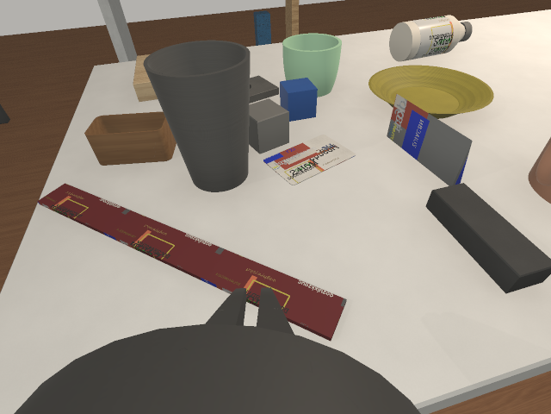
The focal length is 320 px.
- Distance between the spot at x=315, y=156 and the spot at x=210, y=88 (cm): 14.8 cm
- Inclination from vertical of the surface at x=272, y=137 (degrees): 0 degrees
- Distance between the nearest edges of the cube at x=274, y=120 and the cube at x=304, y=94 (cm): 2.7 cm
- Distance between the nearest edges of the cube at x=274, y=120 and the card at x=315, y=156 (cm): 0.9 cm
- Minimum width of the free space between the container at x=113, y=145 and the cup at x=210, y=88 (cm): 3.2 cm
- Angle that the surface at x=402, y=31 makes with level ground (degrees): 90 degrees
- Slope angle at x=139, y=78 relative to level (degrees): 0 degrees
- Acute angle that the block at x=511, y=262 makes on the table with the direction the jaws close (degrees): 75 degrees
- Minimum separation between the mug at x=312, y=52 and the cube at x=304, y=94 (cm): 1.5 cm
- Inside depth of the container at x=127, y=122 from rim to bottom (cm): 3.5 cm
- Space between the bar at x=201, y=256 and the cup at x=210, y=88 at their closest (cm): 5.3 cm
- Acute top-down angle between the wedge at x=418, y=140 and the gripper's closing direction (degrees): 70 degrees
